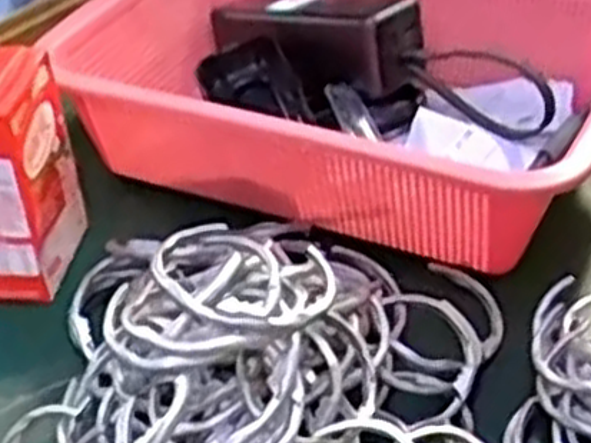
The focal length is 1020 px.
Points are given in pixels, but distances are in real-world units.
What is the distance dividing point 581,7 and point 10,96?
1.023 feet

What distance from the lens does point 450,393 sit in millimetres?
428

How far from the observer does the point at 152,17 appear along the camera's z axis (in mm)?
619

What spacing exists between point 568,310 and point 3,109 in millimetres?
262

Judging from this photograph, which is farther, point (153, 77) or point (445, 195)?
point (153, 77)

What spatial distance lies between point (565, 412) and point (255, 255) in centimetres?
14.2

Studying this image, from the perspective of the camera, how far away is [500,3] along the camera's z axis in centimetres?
61.3

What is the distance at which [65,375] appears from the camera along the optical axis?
45.6 cm

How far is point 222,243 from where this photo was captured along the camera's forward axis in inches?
15.48

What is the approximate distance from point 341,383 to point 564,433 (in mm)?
91

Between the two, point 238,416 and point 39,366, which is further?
point 39,366

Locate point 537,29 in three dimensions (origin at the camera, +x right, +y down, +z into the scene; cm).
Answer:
(14.2, -11.3, 59.9)

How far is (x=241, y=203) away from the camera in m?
0.545

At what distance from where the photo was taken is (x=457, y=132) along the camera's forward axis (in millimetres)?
555

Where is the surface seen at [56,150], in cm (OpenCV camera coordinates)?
(-11.8, -3.5, 50.4)

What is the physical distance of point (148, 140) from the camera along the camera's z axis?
538 mm

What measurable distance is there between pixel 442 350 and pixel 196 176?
16.9 cm

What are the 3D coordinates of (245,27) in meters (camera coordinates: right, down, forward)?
(-0.030, -0.116, 0.611)

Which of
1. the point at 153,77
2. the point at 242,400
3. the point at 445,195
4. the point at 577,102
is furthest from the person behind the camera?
the point at 153,77

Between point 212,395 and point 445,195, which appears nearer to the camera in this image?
point 212,395

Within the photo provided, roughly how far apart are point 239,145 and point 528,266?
6.11 inches

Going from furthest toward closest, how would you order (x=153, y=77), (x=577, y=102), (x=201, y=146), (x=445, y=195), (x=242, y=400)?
(x=153, y=77) → (x=577, y=102) → (x=201, y=146) → (x=445, y=195) → (x=242, y=400)

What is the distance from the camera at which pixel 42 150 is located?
0.487m
